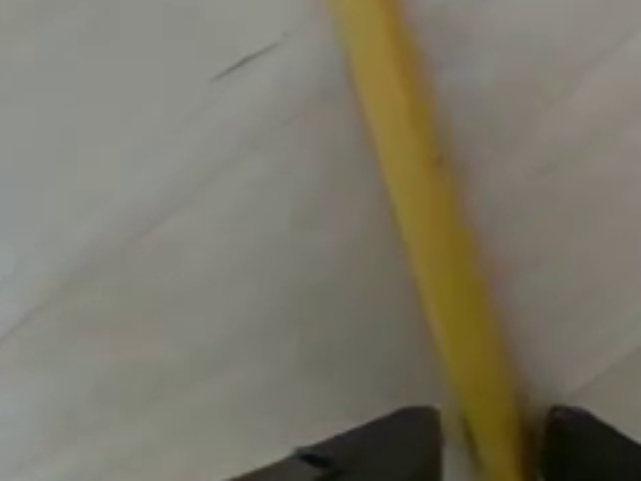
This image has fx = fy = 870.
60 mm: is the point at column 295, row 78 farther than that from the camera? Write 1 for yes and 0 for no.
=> 1
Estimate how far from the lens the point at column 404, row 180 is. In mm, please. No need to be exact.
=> 97
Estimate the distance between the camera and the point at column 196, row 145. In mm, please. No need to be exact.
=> 98
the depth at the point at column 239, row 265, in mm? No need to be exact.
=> 100
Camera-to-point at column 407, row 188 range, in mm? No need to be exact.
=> 97
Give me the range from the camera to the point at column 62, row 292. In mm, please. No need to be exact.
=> 102
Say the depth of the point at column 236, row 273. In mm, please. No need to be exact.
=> 100
